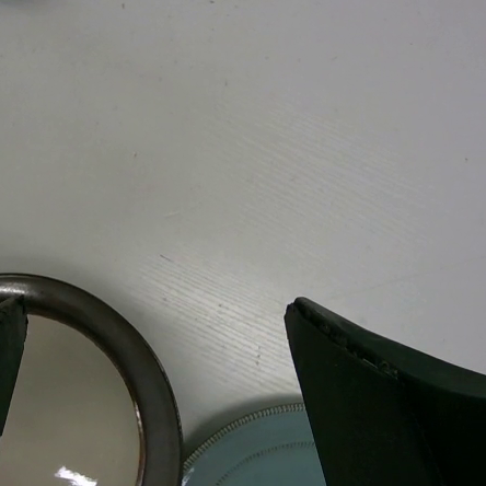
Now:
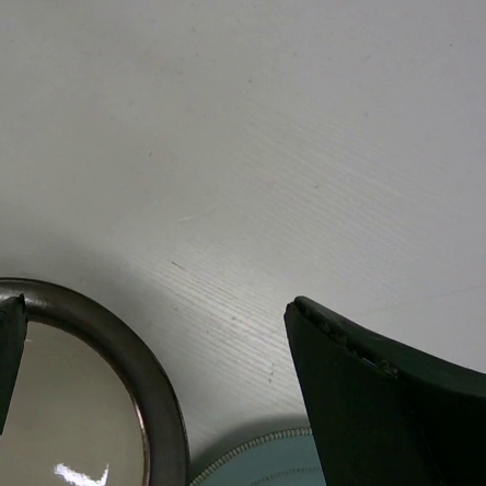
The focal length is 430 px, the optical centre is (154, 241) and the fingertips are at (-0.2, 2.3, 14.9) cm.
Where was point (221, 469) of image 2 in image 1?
[213, 446]
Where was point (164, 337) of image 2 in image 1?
[154, 326]
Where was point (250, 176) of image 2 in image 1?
[229, 172]
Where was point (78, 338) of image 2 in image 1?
[76, 330]
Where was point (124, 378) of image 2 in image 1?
[119, 366]
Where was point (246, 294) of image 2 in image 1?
[231, 282]
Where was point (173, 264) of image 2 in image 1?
[161, 257]
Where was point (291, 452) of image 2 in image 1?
[280, 429]
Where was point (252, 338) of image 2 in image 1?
[238, 324]
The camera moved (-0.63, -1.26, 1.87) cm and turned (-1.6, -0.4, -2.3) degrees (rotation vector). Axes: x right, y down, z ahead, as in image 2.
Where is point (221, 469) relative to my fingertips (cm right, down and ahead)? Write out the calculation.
Same point in image 1: (213, 446)
Lens distortion: small
Without the rotation = (213, 446) rotated by (1.6, 0.4, 2.3) degrees = (207, 434)
Disparity in y = 434 - 469 = -35 px
Pixels from centre = 434 - 241 = 193 px
Depth = (focal length × move down - pixels from centre × move ahead) / disparity = (430 × (-1.26) - 193 × 1.87) / (-35) = (-541.8 - 360.91) / (-35) = -902.71 / (-35) = 25.8 cm
Right of the camera = (x - centre x) × depth / focal length = (221 - 154) × 25.8 / 430 = 4.0 cm
Down from the camera = (y - centre y) × depth / focal length = (469 - 241) × 25.8 / 430 = 13.7 cm
Offset = (right, down, depth) - fingertips = (4.0, 13.7, 25.8) - (-0.2, 2.3, 14.9) = (4.2, 11.4, 10.9) cm
Is that point where the fingertips would close? no
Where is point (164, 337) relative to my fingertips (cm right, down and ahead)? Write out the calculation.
Same point in image 1: (154, 326)
Lens distortion: small
Without the rotation = (154, 326) rotated by (1.6, 0.4, 2.3) degrees = (154, 314)
Disparity in y = 314 - 337 = -23 px
Pixels from centre = 314 - 241 = 73 px
Depth = (focal length × move down - pixels from centre × move ahead) / disparity = (430 × (-1.26) - 73 × 1.87) / (-23) = (-541.8 - 136.51) / (-23) = -678.31 / (-23) = 29.5 cm
Right of the camera = (x - centre x) × depth / focal length = (164 - 154) × 29.5 / 430 = 0.7 cm
Down from the camera = (y - centre y) × depth / focal length = (337 - 241) × 29.5 / 430 = 6.6 cm
Offset = (right, down, depth) - fingertips = (0.7, 6.6, 29.5) - (-0.2, 2.3, 14.9) = (0.9, 4.3, 14.6) cm
Is that point where the fingertips would close? no
